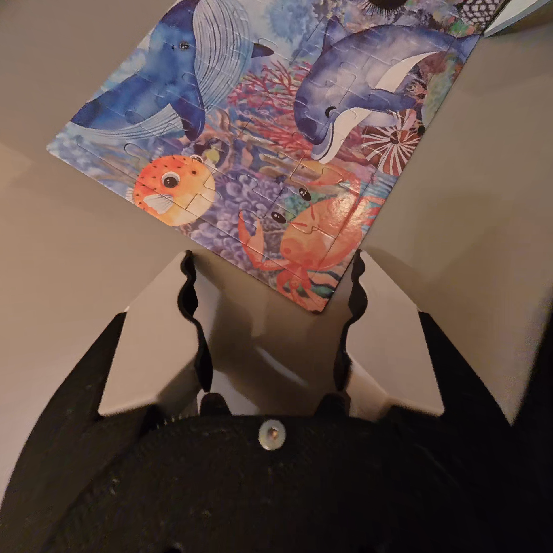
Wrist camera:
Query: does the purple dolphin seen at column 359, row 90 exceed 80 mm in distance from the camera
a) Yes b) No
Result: a)
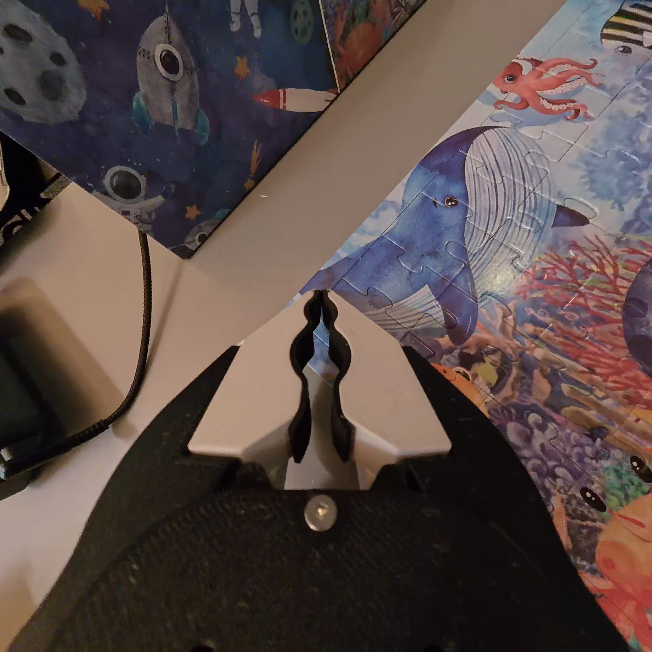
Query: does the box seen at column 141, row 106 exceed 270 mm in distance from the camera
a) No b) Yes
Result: a)
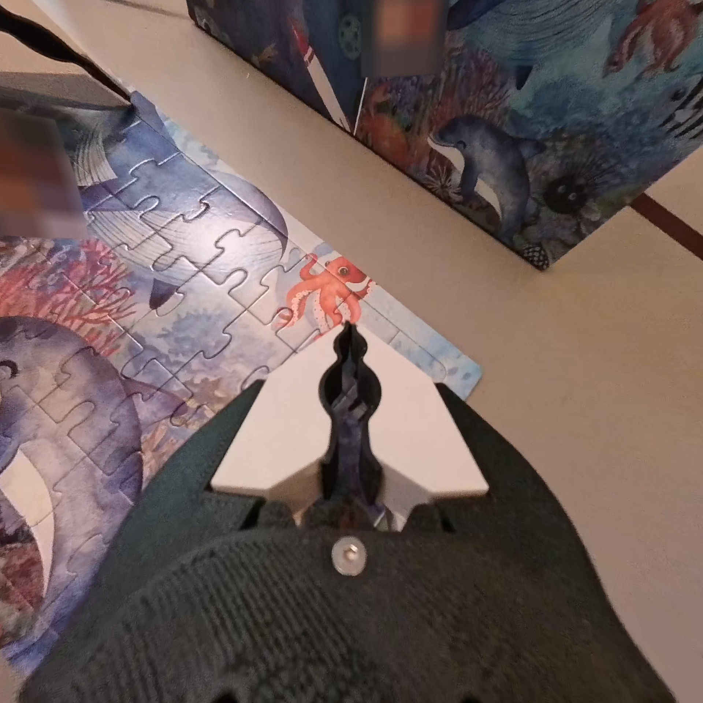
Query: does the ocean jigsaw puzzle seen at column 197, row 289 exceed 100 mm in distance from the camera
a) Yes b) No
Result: a)
